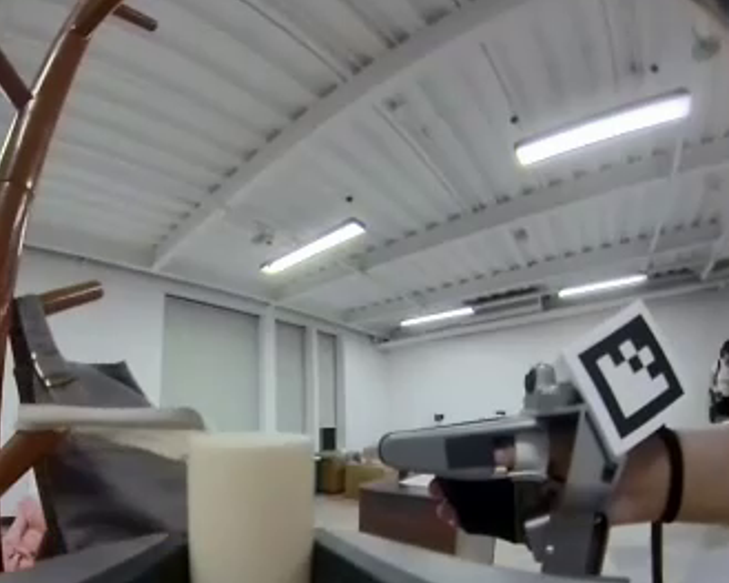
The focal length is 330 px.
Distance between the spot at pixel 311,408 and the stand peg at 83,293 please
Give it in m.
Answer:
4.71 m.
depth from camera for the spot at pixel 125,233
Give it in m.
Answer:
2.72 m.
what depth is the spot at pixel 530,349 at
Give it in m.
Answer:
5.04 m.
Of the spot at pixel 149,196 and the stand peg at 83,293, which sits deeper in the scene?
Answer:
The spot at pixel 149,196.
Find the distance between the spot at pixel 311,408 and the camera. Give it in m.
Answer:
4.57 m.
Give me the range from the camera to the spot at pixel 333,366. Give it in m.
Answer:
5.19 m.
